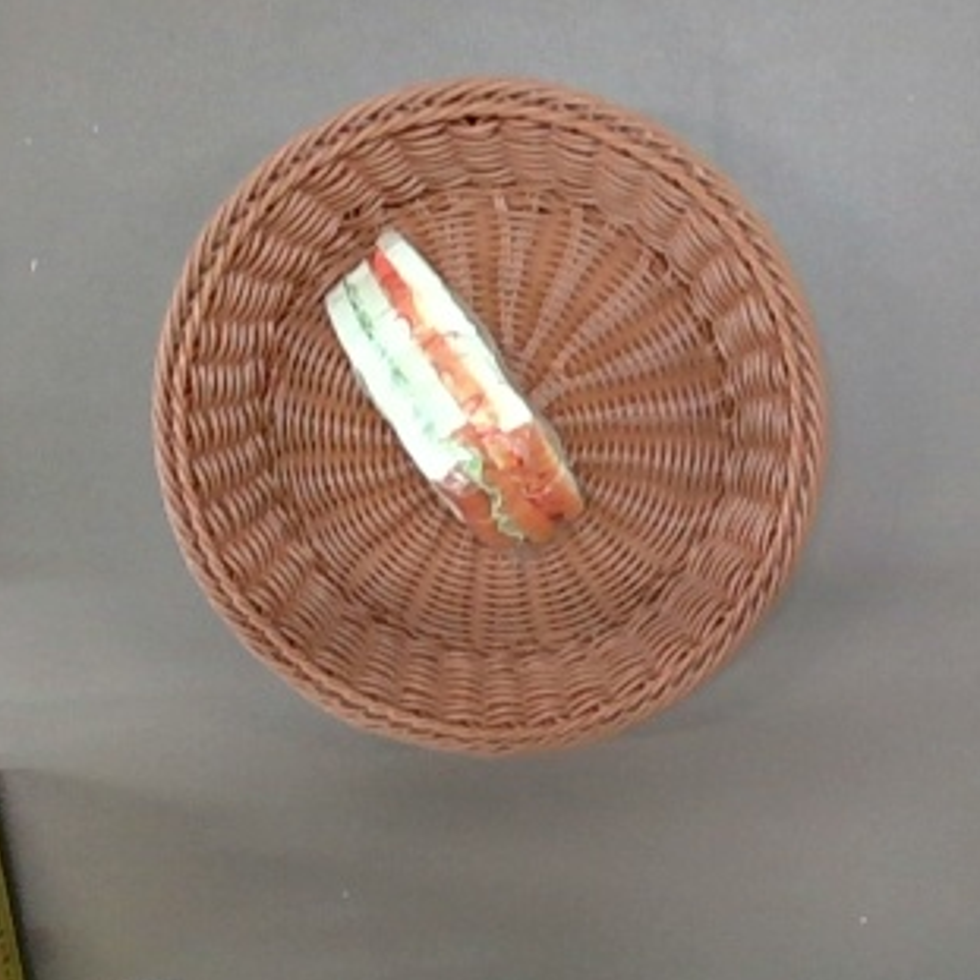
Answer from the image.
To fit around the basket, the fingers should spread 11.5 in.
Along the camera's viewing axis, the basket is 22.6 in out.
